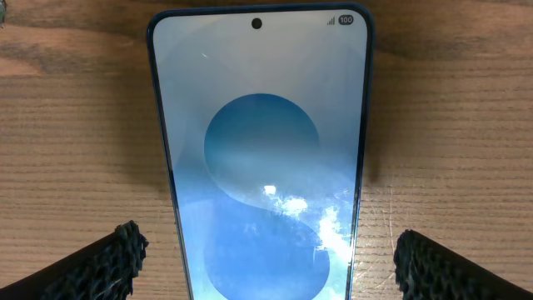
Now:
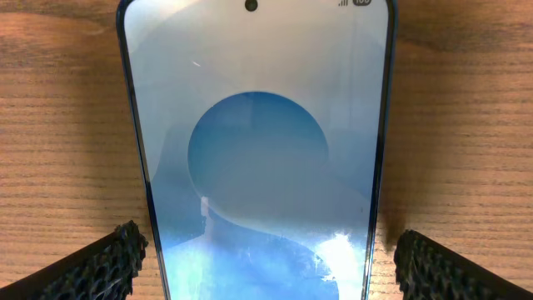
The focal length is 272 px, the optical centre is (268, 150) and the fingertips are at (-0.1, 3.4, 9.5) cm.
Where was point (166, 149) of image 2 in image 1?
[186, 141]
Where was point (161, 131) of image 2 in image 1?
[183, 127]
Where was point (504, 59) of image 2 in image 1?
[464, 66]
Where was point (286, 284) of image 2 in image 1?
[285, 254]
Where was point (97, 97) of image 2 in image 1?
[127, 97]
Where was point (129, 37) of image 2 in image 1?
[157, 50]
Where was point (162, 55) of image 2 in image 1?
[184, 64]
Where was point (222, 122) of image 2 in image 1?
[232, 118]
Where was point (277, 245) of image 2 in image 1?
[277, 220]
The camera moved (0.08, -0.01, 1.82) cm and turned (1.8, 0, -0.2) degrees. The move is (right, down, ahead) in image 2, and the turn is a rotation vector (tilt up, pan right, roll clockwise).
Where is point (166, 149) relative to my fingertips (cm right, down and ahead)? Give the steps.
In image 1: (186, 141)
Lens distortion: small
Without the rotation = (186, 141) rotated by (-1.8, 0, 0.2) degrees = (186, 149)
Disparity in x = 186 - 166 = 20 px
Pixels from centre = 186 - 268 = -82 px
Depth = (focal length · move right - pixels from centre · move ahead) / disparity = (272 · 0.08 - (-82) · 1.82) / 20 = (21.76 - (-149.24)) / 20 = 171 / 20 = 8.6 cm
Right of the camera = (x - centre x) · depth / focal length = (166 - 268) · 8.6 / 272 = -3.2 cm
Down from the camera = (y - centre y) · depth / focal length = (149 - 150) · 8.6 / 272 = 0.0 cm
Offset = (right, down, depth) - fingertips = (-3.2, 0.0, 8.6) - (-0.1, 3.4, 9.5) = (-3.1, -3.4, -0.9) cm
If I closed now, would that point be between the fingertips? no
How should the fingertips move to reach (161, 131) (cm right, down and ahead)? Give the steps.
In image 1: (183, 127)
Lens distortion: small
Without the rotation = (183, 127) rotated by (-1.8, 0, 0.2) degrees = (183, 135)
Disparity in x = 183 - 161 = 22 px
Pixels from centre = 183 - 268 = -85 px
Depth = (focal length · move right - pixels from centre · move ahead) / disparity = (272 · 0.08 - (-85) · 1.82) / 22 = (21.76 - (-154.7)) / 22 = 176.46 / 22 = 8.0 cm
Right of the camera = (x - centre x) · depth / focal length = (161 - 268) · 8.0 / 272 = -3.1 cm
Down from the camera = (y - centre y) · depth / focal length = (131 - 150) · 8.0 / 272 = -0.6 cm
Offset = (right, down, depth) - fingertips = (-3.1, -0.6, 8.0) - (-0.1, 3.4, 9.5) = (-3.0, -4.0, -1.5) cm
If I closed now, would that point be between the fingertips? no
